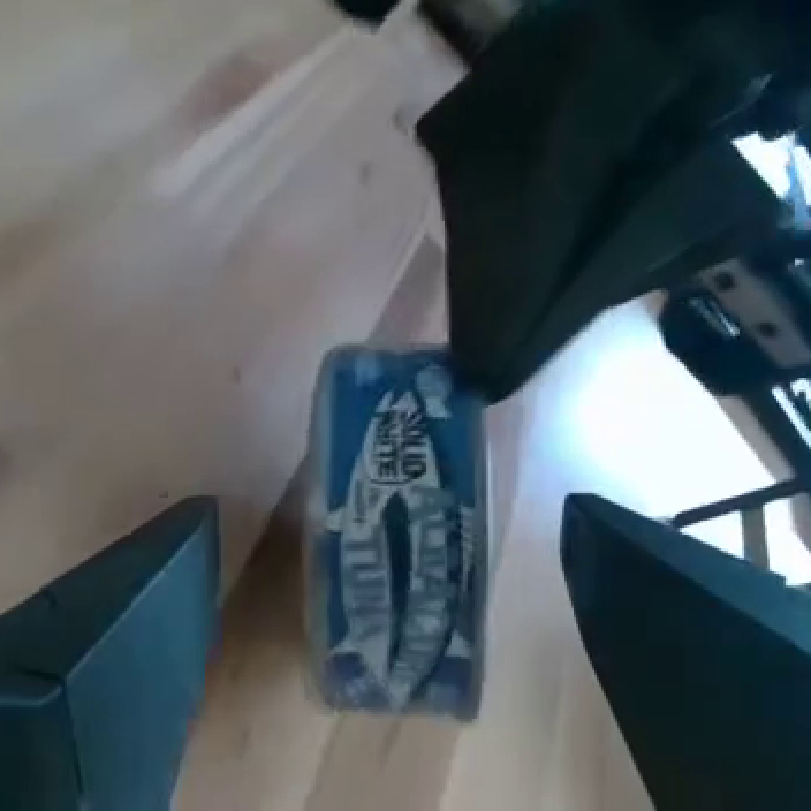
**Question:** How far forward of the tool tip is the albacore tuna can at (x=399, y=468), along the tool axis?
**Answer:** 0.028 m in the pointing direction.

